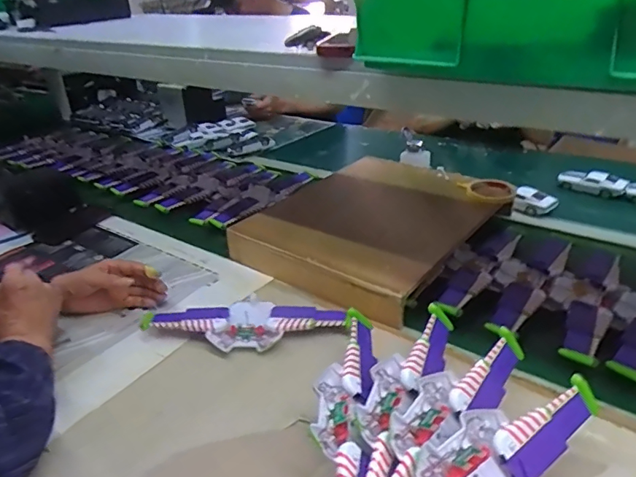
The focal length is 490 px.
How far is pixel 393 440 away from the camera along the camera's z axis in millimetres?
455

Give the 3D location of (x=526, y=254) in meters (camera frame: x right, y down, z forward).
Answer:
(0.348, 0.027, 0.822)

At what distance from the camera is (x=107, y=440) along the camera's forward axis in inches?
22.00

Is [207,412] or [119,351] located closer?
[207,412]

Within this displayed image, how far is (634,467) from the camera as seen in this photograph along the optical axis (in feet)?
1.623

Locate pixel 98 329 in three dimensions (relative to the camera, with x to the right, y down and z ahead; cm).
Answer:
(-32.2, 13.3, 72.1)

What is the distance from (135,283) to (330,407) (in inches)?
15.42

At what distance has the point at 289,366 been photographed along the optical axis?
0.632 m

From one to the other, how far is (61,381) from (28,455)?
0.157 metres

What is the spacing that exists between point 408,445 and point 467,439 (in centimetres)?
5.5

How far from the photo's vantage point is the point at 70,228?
102.6 cm

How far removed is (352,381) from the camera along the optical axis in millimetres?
518

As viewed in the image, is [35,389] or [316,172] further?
[316,172]

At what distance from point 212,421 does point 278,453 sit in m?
0.101

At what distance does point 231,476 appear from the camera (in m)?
0.501

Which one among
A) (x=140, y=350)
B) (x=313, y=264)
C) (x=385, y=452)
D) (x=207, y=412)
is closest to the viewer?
(x=385, y=452)

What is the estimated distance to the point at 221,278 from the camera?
82.9 cm

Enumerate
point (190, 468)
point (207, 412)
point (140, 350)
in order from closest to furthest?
point (190, 468)
point (207, 412)
point (140, 350)

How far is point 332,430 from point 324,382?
0.171 ft

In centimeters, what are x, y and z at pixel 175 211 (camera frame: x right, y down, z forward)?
(-31.9, -6.1, 110.0)

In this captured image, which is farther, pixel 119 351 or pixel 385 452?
pixel 119 351

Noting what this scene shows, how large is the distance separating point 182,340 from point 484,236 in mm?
551

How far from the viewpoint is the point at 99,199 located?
1.140 m
